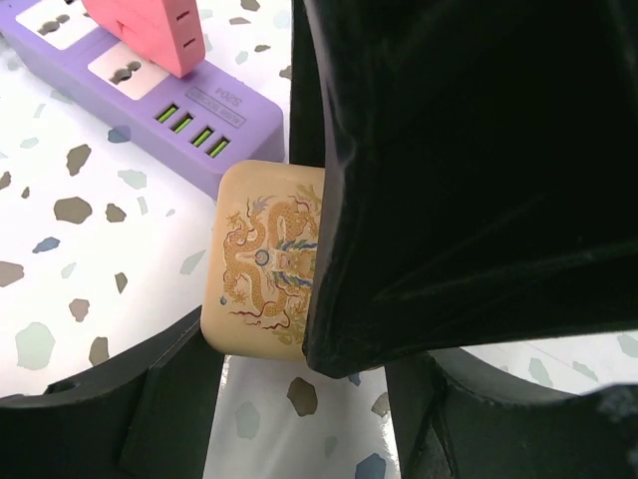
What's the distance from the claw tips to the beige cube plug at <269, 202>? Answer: 5.5 centimetres
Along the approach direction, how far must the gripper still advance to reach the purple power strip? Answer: 8.3 centimetres
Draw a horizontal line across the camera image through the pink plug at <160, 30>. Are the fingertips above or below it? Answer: Below
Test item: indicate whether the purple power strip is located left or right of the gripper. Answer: Left
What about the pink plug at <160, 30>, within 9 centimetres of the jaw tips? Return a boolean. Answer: False
